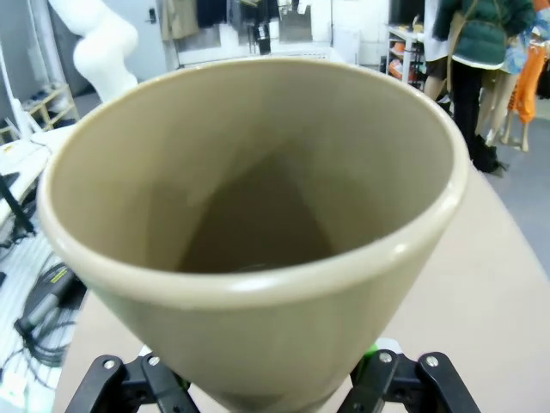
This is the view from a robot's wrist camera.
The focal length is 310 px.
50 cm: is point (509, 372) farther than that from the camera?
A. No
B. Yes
A
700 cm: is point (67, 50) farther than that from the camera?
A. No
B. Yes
A
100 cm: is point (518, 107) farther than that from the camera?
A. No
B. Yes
B
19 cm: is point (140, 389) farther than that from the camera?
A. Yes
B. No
B
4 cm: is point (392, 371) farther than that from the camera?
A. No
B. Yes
B
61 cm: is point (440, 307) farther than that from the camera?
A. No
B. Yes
A
